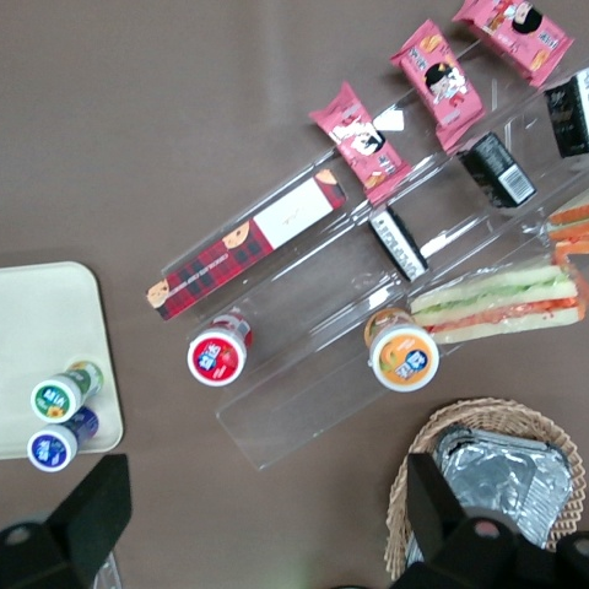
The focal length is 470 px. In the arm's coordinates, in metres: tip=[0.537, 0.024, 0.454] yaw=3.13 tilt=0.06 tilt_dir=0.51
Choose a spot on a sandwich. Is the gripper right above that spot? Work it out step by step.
Sandwich: pixel (538, 293)
Where the gripper would land: (315, 280)
Offset right in the image ≈ 0.178 m
Offset up in the image ≈ 0.017 m (measured in the arm's xy plane; from this camera angle, the point appears below the landing spot)
Image right, in the arm's axes = (cos(yaw), sin(yaw)) = (cos(3.13), sin(3.13)) = (-1.000, 0.012)
Image up, in the arm's axes = (-sin(yaw), cos(yaw)) = (-0.012, -1.000)
Move = offset right * image right + offset up * image up = 0.178 * (-1.000, 0.012) + 0.017 * (-0.012, -1.000) = (-0.178, -0.015) m
New position = tip + move = (0.537, 0.024) + (-0.178, -0.015) = (0.359, 0.009) m
Distance to move = sqrt((-0.178)^2 + (-0.015)^2) = 0.179 m
Lined up (within 0.02 m)? 0.179 >= 0.02, so no
